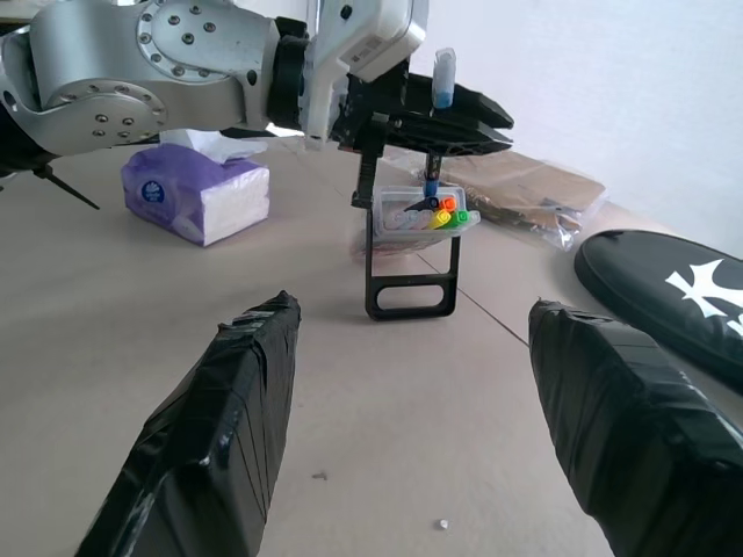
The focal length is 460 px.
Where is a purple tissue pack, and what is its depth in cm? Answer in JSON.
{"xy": [204, 200], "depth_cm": 39.8}
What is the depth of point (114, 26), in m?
0.222
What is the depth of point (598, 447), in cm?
6.9
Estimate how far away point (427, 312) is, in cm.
35.1
